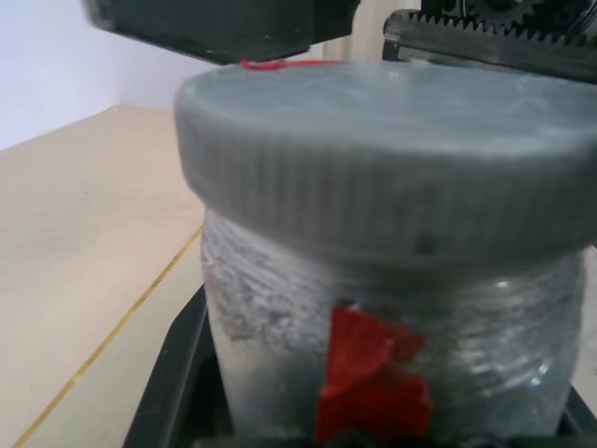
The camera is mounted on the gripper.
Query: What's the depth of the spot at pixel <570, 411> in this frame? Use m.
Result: The depth is 0.07 m.
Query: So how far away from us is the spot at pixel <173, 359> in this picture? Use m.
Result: Close to 0.06 m.
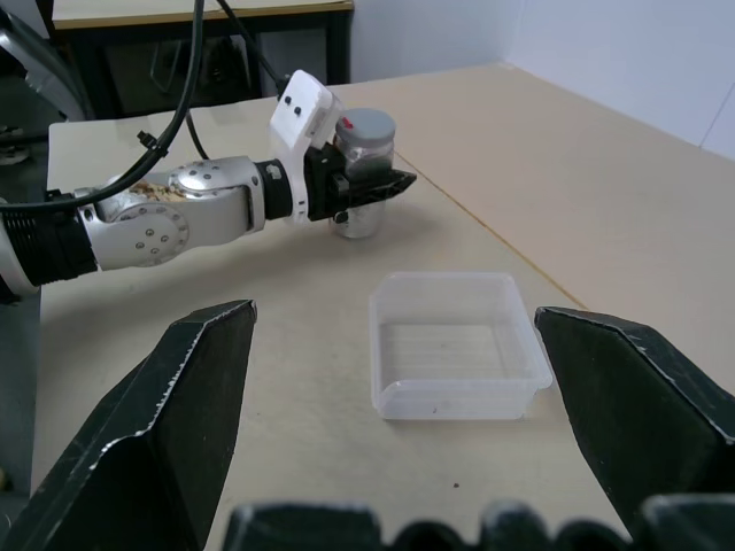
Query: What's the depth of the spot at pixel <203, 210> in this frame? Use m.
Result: The depth is 0.31 m.
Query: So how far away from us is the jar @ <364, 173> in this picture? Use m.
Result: Close to 0.36 m.
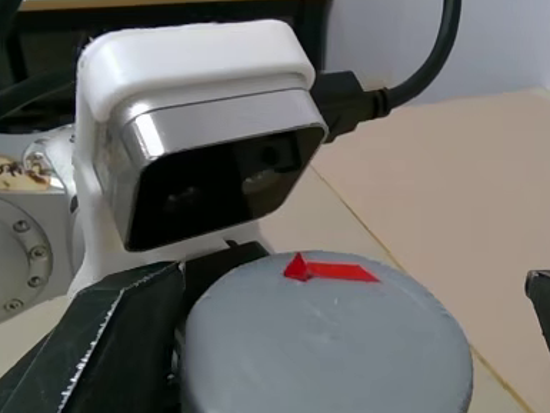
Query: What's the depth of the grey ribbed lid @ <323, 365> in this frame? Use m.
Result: The depth is 0.08 m.
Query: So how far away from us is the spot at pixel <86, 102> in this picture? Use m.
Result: Close to 0.11 m.
